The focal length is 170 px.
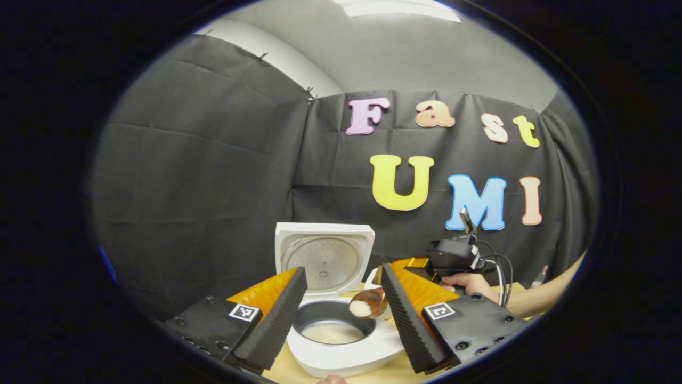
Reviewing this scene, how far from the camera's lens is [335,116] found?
45.34 inches

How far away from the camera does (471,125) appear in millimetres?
749

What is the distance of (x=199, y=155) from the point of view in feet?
1.75

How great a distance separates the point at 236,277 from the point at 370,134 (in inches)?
50.04

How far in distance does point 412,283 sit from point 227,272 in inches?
36.54

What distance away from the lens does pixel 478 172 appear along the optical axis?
723 mm

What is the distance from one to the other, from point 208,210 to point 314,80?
2359mm

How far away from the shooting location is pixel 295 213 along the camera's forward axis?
1.10m

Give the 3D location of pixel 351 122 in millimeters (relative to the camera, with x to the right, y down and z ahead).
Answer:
(73, -566, 1100)

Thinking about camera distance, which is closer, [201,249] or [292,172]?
[201,249]

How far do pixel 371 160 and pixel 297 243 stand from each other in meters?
0.78

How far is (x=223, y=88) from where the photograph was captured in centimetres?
54.9

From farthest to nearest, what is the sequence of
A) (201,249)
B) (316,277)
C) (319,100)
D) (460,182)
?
1. (319,100)
2. (460,182)
3. (201,249)
4. (316,277)

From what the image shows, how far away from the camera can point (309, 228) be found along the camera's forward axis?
0.37 m

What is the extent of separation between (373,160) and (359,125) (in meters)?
0.33

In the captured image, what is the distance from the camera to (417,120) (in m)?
0.93

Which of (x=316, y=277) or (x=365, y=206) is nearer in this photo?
(x=316, y=277)

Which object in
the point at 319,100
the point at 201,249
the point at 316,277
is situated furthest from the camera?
the point at 319,100

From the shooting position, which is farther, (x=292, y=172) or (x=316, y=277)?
(x=292, y=172)

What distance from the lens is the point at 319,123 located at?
1181 millimetres

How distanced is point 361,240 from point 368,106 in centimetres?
107.4

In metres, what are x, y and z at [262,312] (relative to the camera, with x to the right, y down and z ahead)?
(-0.046, 0.079, 0.069)

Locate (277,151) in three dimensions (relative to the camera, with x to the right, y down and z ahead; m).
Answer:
(-0.403, -0.300, 0.983)
